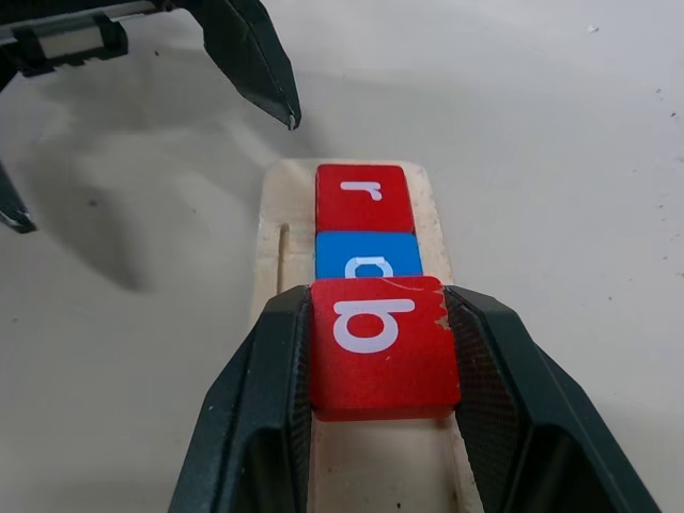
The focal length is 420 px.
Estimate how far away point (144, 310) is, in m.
0.122
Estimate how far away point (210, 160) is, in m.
0.161
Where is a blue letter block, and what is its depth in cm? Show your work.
Pixel: (345, 253)
Edge pixels: (315, 254), (418, 254)
Span in pixels = 418 - 315 = 103 px
True span ≈ 3.1 cm
Distance = focal length × true span / span in pixels = 420 × 3.1 / 103 = 12.6 cm
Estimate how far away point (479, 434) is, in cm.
7.6
